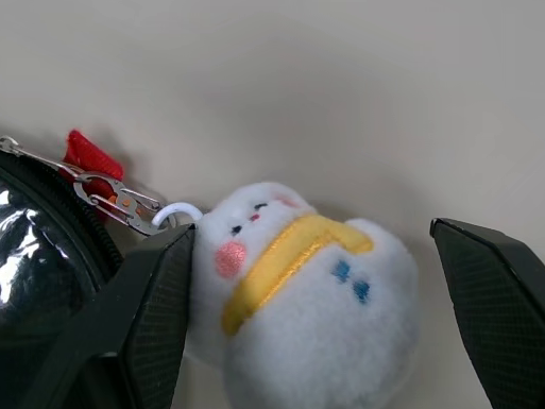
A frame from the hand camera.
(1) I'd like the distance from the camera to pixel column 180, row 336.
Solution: 8.4 centimeters
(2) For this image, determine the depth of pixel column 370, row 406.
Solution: 8.3 centimeters
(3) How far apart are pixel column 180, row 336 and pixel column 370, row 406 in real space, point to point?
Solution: 4.0 centimeters
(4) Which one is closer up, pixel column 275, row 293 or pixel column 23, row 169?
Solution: pixel column 275, row 293
